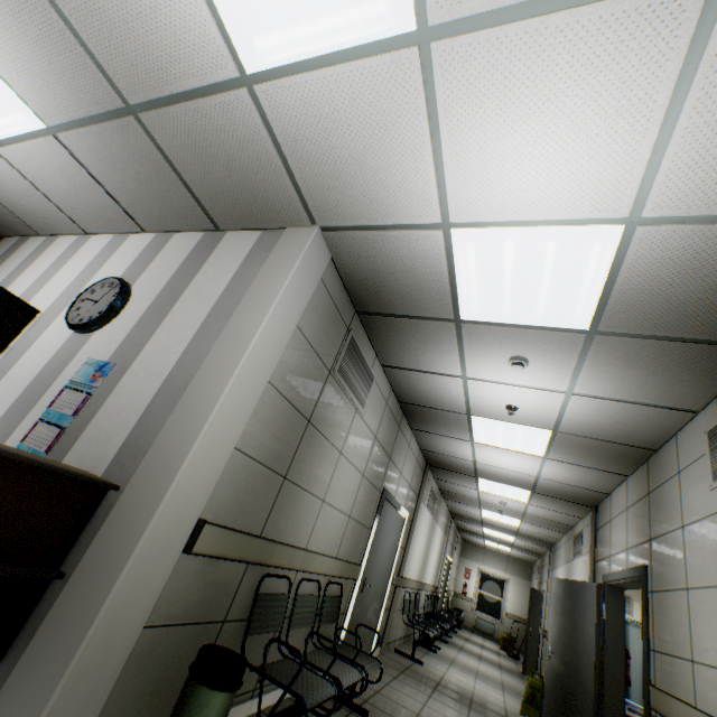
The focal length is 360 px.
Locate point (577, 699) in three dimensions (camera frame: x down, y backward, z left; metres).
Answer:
(4.58, -4.81, -2.94)

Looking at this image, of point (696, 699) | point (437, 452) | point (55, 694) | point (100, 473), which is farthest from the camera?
point (437, 452)

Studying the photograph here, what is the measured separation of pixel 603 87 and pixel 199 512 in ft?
9.31

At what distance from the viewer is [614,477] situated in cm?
488

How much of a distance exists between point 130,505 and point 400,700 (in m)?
4.42

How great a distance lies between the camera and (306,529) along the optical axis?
324 cm

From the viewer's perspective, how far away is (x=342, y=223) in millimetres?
2627

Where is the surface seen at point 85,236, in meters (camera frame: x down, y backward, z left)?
(-1.37, -4.04, 3.07)

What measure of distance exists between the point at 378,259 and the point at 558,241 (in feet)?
4.07

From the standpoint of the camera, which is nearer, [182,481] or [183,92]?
[182,481]

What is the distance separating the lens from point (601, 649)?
473cm

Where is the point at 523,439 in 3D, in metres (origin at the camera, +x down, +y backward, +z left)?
(1.09, -4.81, -2.22)

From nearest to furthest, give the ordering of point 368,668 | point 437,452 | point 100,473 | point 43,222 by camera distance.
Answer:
point 100,473 → point 368,668 → point 43,222 → point 437,452

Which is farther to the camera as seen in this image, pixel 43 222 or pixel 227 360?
pixel 43 222

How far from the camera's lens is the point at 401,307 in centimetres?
324

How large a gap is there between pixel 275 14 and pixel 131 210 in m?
2.42

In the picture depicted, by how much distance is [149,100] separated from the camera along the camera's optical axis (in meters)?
2.29

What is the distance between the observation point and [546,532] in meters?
9.30

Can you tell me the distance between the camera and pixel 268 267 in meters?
2.64

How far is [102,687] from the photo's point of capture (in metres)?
1.65

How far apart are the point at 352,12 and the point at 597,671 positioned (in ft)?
23.3

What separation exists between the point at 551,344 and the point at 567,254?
976 mm

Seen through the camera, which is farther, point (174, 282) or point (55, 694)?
point (174, 282)
